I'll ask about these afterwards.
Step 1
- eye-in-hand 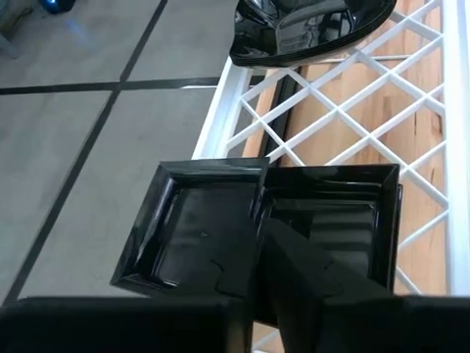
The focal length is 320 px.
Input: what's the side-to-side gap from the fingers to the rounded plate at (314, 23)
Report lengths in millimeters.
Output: 36 mm to the right.
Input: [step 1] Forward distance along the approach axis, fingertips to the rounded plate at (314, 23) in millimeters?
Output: Roughly 100 mm.
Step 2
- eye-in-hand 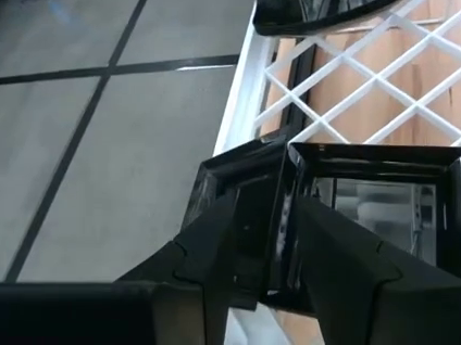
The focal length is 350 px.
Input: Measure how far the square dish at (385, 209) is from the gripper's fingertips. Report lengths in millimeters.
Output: Roughly 46 mm.
